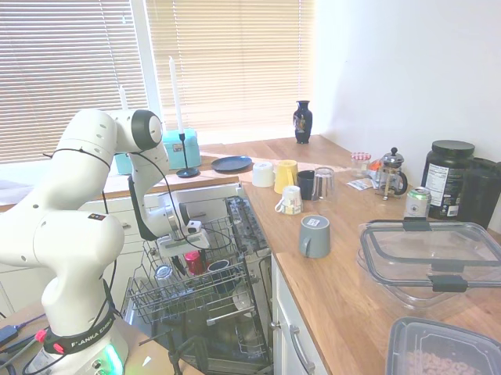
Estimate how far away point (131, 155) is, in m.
0.896
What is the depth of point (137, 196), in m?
0.961
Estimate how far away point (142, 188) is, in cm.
94.6
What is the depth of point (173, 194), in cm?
113.1
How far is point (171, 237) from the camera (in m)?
1.163
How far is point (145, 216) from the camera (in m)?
1.016
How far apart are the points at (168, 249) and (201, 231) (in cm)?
15.3
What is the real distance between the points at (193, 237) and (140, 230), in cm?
22.9
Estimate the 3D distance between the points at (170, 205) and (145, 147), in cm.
34.1
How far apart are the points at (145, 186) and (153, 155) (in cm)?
11.4
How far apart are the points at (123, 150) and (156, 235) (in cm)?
37.3
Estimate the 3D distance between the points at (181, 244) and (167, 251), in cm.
6.3
